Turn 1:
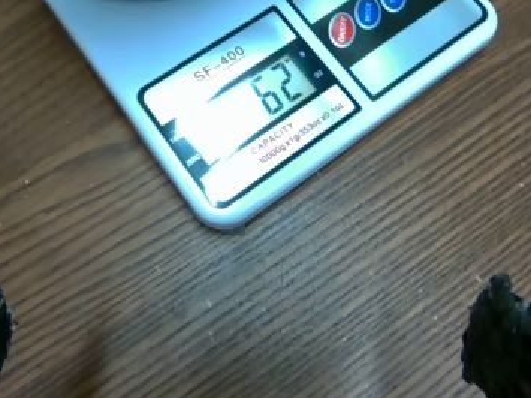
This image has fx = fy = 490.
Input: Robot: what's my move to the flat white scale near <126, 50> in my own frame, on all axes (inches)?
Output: Left 1.9 inches, up 0.8 inches, forward 4.6 inches
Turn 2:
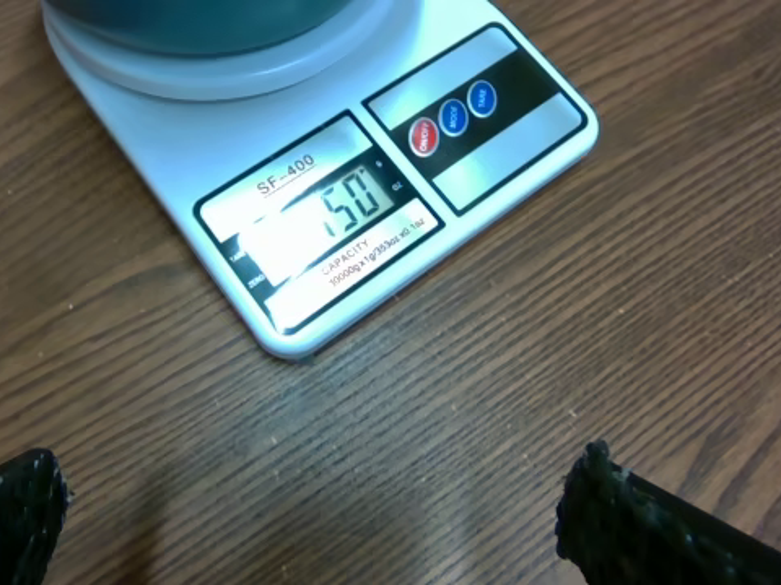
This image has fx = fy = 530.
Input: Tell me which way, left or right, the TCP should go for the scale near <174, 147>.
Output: Left
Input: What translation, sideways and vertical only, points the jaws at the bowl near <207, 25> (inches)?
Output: Left 1.3 inches, up 3.0 inches
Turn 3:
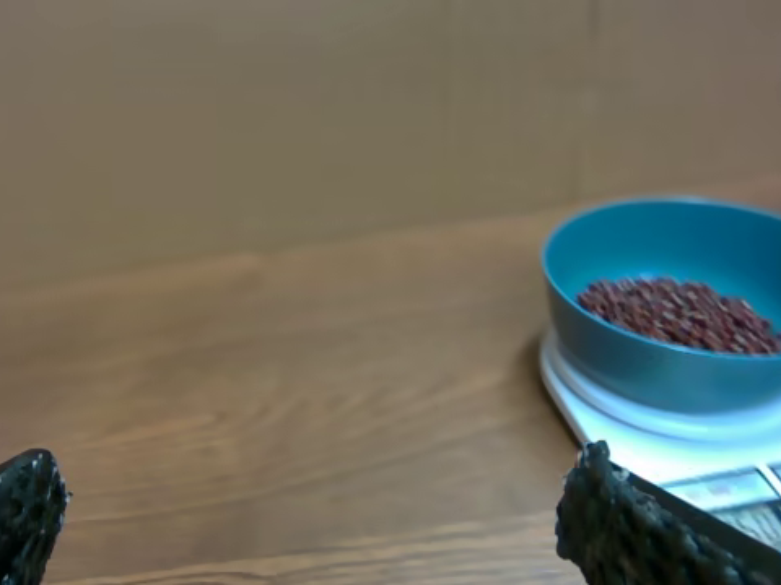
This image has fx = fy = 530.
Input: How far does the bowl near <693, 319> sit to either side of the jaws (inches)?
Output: Right 9.1 inches
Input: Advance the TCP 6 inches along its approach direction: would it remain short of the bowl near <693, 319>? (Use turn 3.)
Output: Yes
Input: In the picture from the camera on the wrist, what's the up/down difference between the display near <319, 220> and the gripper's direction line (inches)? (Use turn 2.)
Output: Up 0.6 inches
